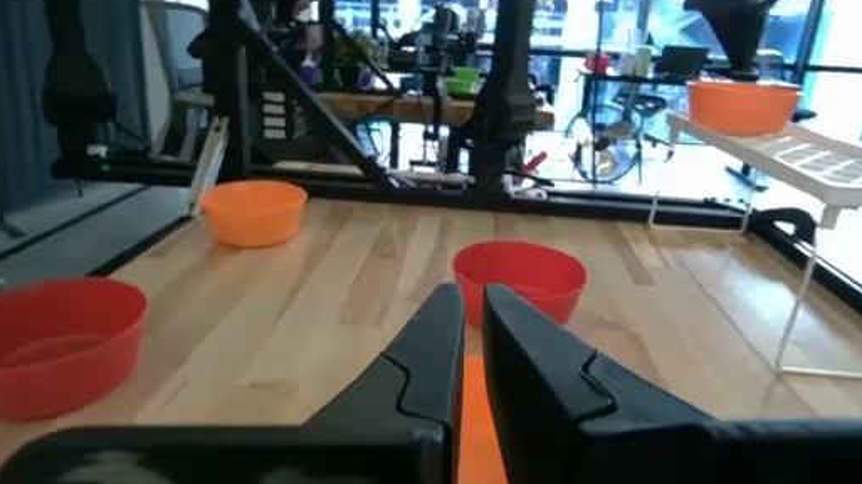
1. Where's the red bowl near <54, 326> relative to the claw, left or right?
Left.
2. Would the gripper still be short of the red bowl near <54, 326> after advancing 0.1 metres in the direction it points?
Yes.
